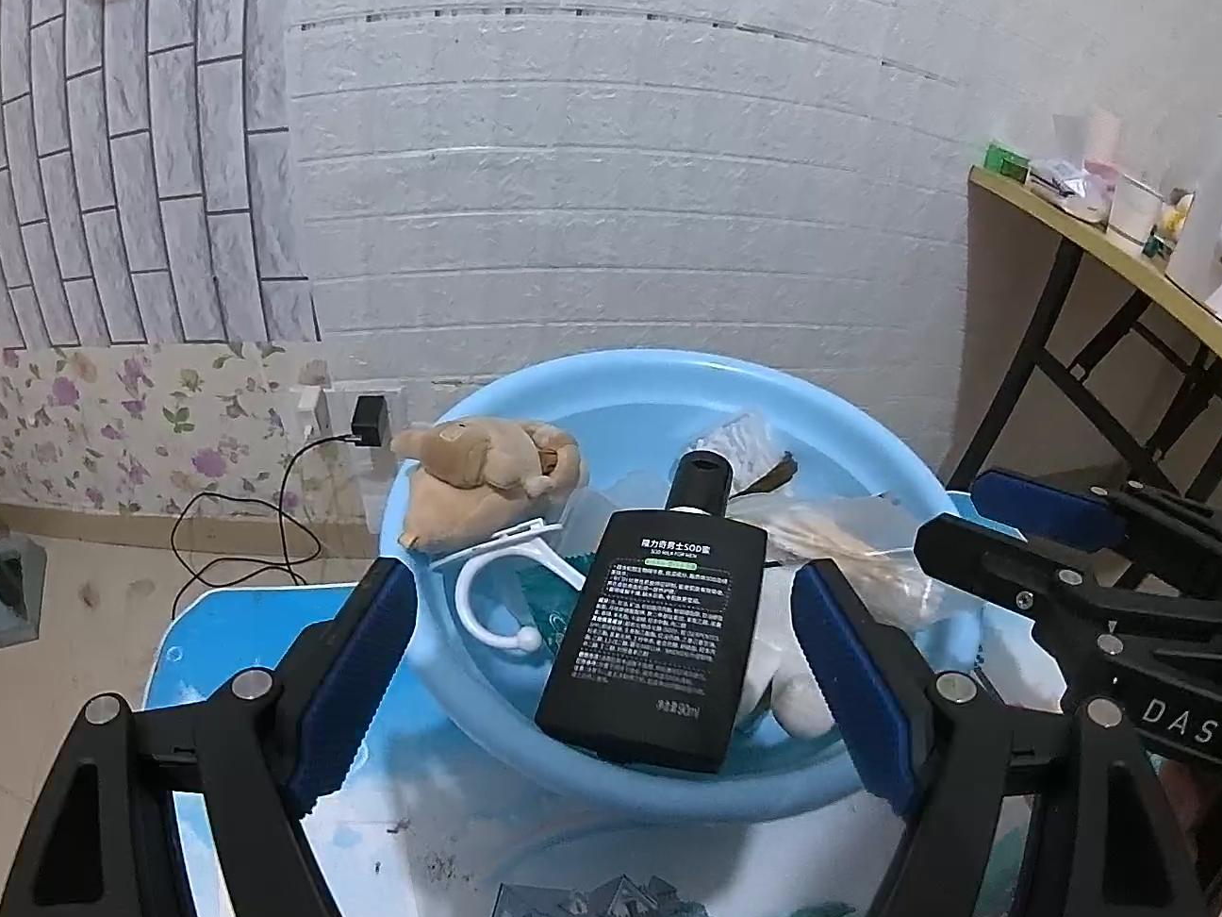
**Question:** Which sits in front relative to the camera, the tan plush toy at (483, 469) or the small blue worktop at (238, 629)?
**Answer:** tan plush toy

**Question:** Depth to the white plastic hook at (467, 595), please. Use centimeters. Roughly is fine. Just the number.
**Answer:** 21

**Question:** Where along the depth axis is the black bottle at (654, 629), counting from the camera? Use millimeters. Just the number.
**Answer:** 173

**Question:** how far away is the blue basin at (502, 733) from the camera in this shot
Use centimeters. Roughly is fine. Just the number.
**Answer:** 15

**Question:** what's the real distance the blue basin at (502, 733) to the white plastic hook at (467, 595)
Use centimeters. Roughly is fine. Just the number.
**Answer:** 7

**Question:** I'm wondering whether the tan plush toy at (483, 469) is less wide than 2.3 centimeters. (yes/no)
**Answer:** no

